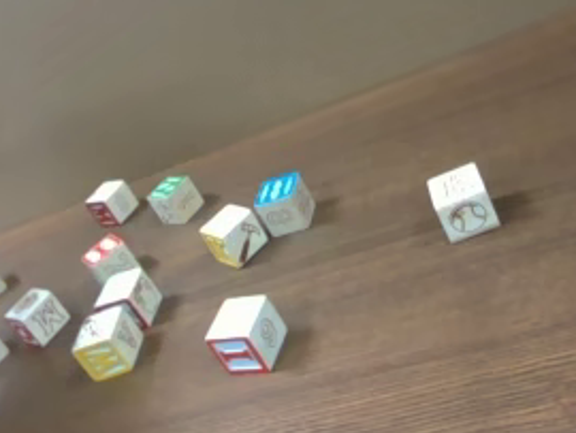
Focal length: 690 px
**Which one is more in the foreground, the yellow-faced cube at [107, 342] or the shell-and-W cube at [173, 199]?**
In this photo, of the yellow-faced cube at [107, 342] and the shell-and-W cube at [173, 199], the one closer to the camera is the yellow-faced cube.

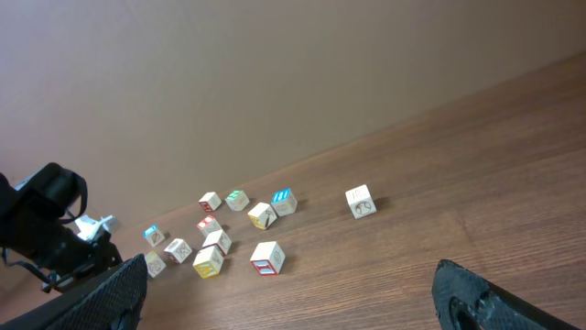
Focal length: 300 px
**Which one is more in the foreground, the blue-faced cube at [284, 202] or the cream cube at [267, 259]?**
In this photo, of the blue-faced cube at [284, 202] and the cream cube at [267, 259], the one closer to the camera is the cream cube.

